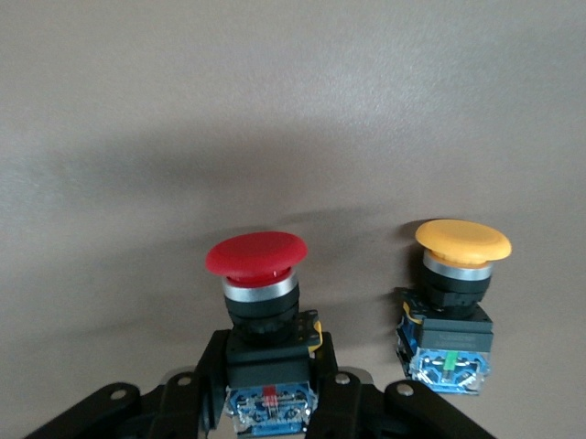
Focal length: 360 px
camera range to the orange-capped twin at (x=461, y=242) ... 5.9 inches
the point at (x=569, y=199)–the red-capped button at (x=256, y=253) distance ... 6.0 inches
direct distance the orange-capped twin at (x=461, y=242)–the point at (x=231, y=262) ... 3.8 inches
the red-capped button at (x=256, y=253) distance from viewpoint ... 5.2 inches
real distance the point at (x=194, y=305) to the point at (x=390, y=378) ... 4.4 inches
